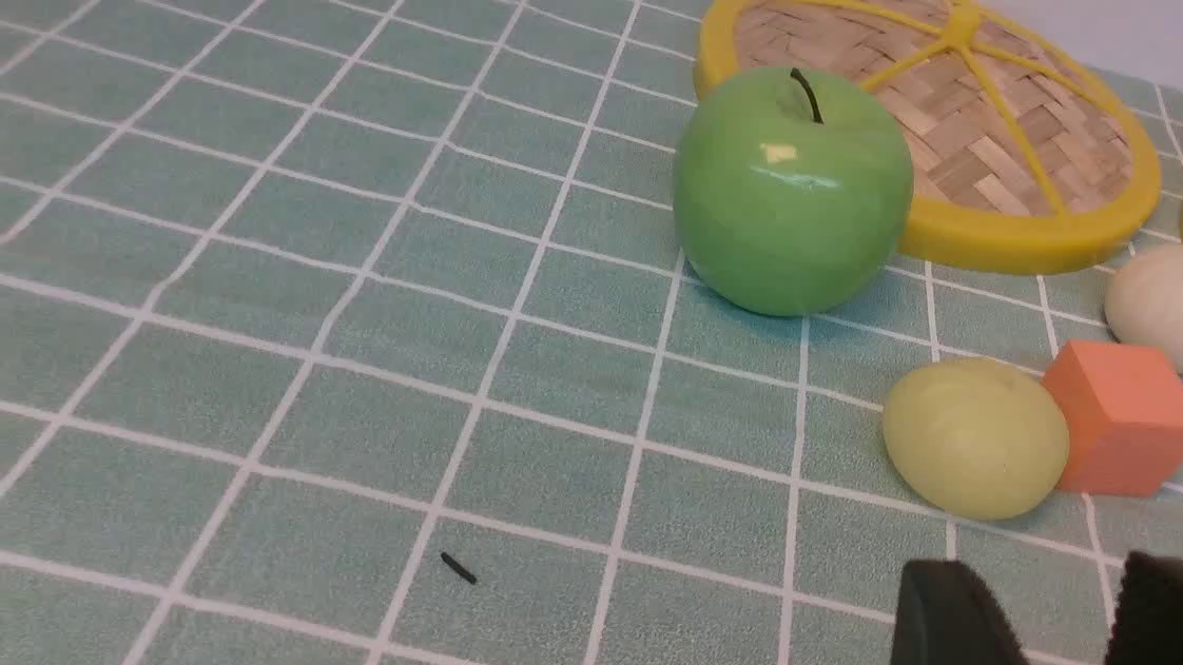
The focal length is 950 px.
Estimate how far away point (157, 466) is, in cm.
23.7
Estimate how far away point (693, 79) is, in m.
0.435
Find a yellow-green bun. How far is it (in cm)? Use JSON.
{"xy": [972, 417], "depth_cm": 27.9}
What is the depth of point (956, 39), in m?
0.440
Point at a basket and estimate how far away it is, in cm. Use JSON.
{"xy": [1038, 175], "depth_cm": 40.6}
